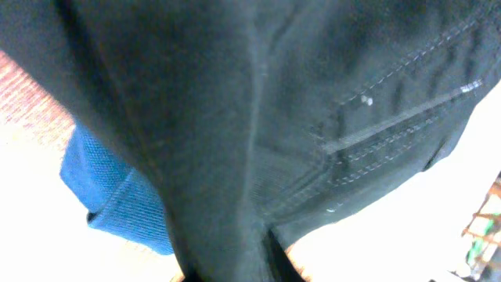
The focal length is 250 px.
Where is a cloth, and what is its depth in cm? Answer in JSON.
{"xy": [113, 191], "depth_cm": 11.5}
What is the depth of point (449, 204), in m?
0.25
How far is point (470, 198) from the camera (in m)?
0.26
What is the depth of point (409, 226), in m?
0.23
